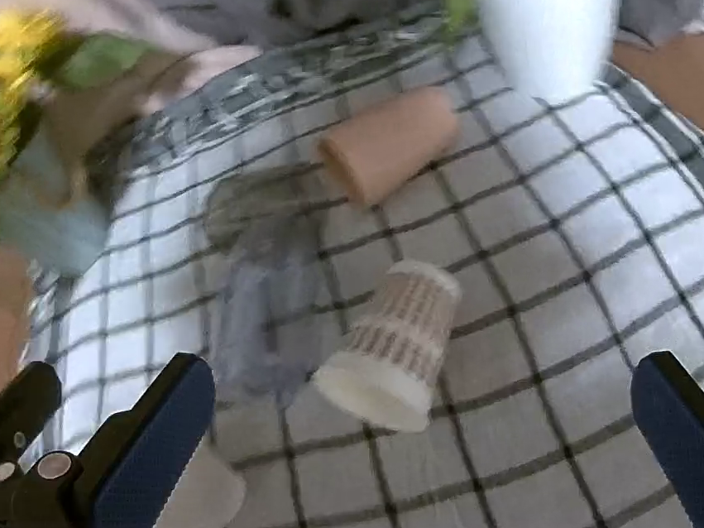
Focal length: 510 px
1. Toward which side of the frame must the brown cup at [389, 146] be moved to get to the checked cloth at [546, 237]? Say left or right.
right
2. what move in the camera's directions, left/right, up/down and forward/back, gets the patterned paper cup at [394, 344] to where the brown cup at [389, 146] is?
left 1.0 cm, up 12.6 cm and forward 12.1 cm
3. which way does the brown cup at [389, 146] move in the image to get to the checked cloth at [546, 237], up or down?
down
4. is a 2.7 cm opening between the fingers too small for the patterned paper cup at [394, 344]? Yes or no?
yes
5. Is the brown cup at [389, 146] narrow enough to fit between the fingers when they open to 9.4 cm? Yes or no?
yes
